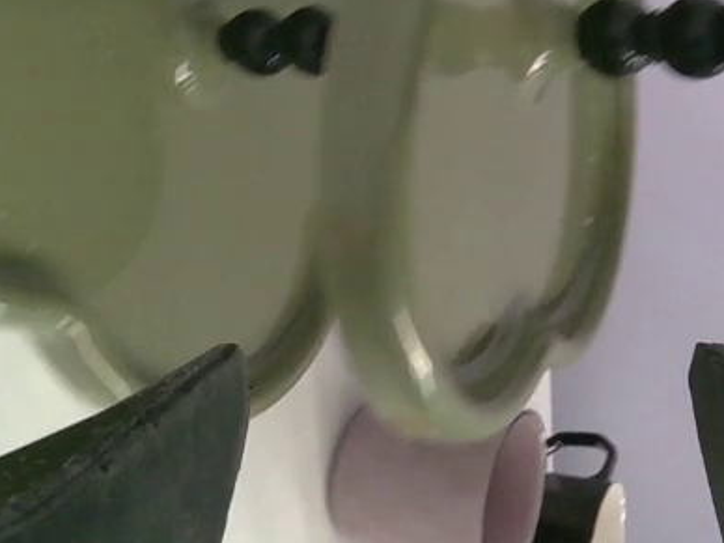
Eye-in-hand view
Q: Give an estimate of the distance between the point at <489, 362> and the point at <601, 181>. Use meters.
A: 0.116 m
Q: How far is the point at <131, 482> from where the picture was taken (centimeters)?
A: 10.2 cm
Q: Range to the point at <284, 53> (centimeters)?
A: 28.1 cm
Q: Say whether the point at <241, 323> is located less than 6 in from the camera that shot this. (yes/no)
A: No
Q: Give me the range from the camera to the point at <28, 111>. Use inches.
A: 9.3 in
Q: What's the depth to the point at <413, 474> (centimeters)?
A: 38.3 cm
